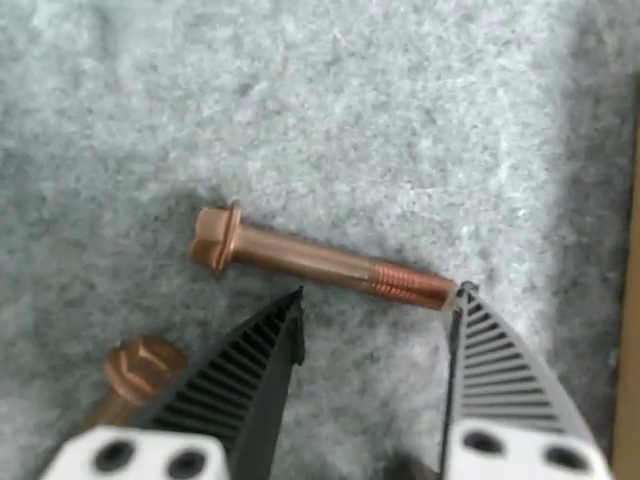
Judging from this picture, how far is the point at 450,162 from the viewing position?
129mm

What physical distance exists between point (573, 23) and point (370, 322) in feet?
0.356

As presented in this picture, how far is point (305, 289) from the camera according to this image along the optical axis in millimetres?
122

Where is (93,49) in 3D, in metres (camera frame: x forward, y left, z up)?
(0.110, 0.055, 0.047)

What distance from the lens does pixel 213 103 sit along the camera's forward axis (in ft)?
0.380

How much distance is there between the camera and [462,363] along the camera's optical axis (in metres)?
0.088

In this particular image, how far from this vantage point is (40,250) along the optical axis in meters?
0.109

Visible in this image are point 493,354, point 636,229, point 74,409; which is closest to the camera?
point 493,354

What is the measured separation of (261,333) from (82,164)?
0.060 m

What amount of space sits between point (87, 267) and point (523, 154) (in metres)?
0.124

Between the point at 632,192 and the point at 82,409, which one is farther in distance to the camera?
the point at 632,192

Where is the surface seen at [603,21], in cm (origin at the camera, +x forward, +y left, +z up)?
(13.8, -8.7, 6.8)

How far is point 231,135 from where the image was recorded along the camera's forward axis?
0.117 m

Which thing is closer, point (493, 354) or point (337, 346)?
point (493, 354)

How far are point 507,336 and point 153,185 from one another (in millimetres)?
90

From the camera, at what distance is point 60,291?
0.110 m

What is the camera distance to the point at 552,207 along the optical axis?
136mm

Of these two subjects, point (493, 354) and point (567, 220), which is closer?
point (493, 354)

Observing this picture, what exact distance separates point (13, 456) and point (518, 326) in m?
0.139

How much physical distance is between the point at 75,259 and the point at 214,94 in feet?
0.175

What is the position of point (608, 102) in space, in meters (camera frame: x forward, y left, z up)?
(0.139, -0.089, 0.043)

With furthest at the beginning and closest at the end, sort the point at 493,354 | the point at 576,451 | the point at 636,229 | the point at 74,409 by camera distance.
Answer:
the point at 636,229 → the point at 74,409 → the point at 493,354 → the point at 576,451

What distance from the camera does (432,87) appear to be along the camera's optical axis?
128 mm
